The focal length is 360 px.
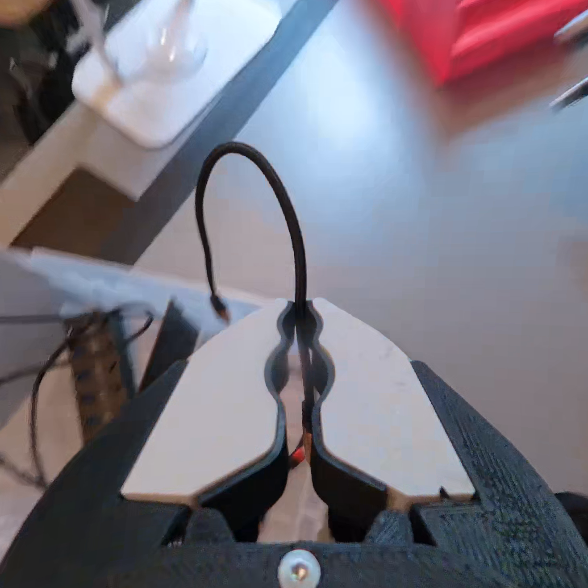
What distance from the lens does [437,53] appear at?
0.39 m

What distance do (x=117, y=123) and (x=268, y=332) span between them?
44.3 cm

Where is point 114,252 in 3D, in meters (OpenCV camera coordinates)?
(-0.192, -0.040, 0.395)

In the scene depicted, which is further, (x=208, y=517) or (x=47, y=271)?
(x=47, y=271)

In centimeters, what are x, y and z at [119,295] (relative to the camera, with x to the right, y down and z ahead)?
(-15.2, 0.4, 31.9)

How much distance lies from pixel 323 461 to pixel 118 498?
0.122 ft

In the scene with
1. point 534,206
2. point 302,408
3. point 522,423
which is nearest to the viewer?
point 302,408

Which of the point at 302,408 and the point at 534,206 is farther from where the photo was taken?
the point at 534,206

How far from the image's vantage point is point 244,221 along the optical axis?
392 mm

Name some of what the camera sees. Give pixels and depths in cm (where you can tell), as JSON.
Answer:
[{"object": "black USB cable", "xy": [271, 172]}, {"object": "hub", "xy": [95, 377], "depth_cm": 32.9}]

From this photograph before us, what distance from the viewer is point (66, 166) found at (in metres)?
0.44

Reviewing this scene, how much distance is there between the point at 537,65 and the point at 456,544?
51.5 centimetres

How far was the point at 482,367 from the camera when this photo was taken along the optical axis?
1.049ft

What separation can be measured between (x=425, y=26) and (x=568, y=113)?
17.4cm

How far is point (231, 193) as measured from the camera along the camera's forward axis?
0.40 m

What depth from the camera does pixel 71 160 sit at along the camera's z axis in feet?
1.44

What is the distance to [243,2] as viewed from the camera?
0.48 metres

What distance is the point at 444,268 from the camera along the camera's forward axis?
35.2 centimetres
